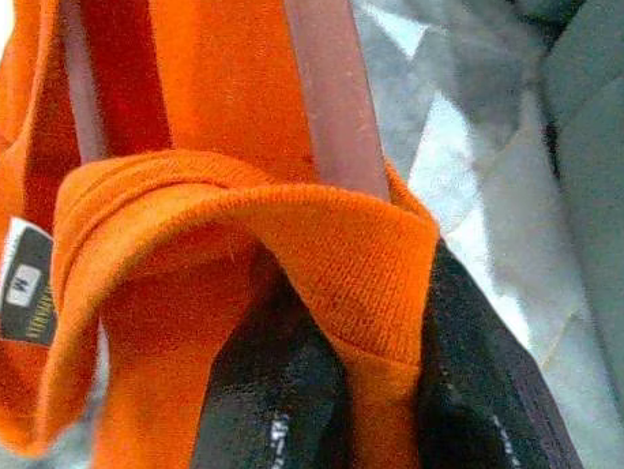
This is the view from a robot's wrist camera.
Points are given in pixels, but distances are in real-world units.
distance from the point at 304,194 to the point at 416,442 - 3.0 centimeters
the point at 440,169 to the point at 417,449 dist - 91.0 centimeters
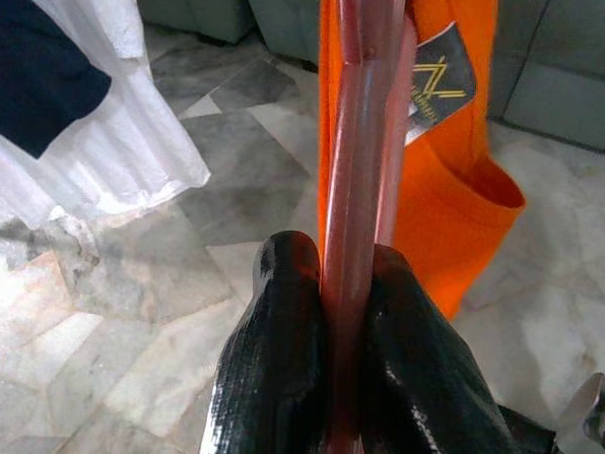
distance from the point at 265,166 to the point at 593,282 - 76.7 centimeters
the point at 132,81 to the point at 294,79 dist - 60.0 centimeters
